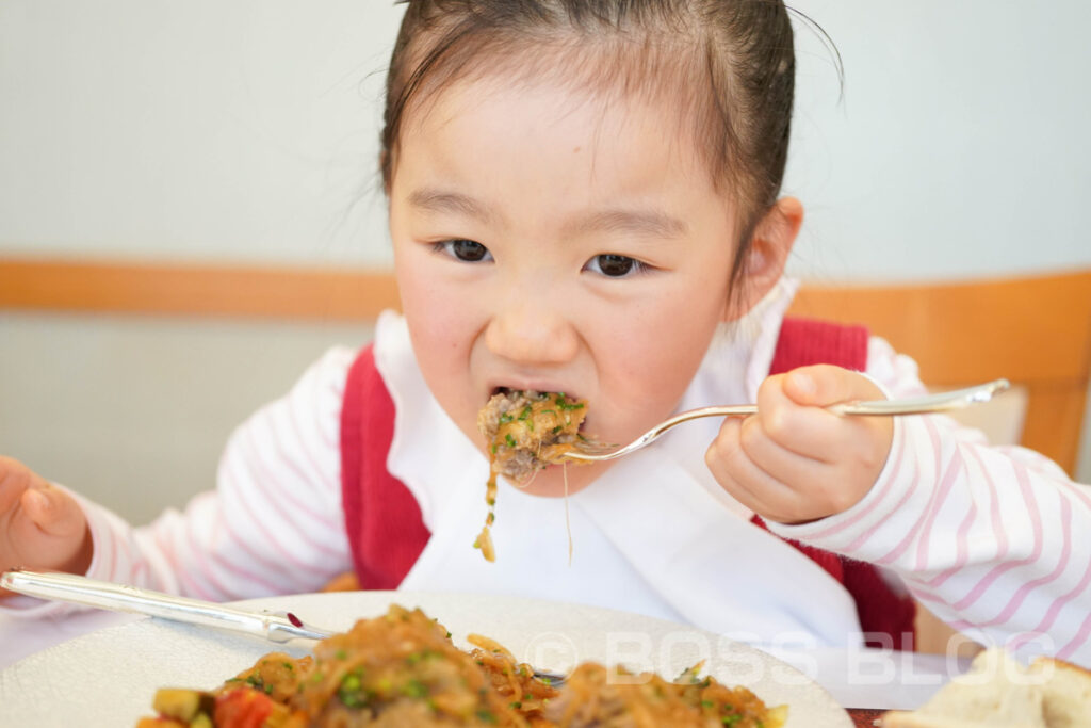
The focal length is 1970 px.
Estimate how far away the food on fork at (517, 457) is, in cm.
65.5
